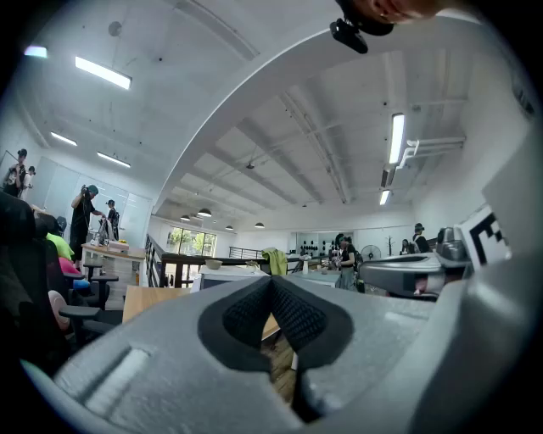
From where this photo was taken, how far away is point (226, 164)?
Approximately 3.65 m

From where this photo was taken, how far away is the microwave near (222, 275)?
Approximately 0.64 m

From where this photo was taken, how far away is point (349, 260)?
Approximately 2.12 m

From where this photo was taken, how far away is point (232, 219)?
Approximately 6.54 m

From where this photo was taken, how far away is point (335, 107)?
Approximately 1.63 m

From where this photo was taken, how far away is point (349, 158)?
Approximately 2.79 m

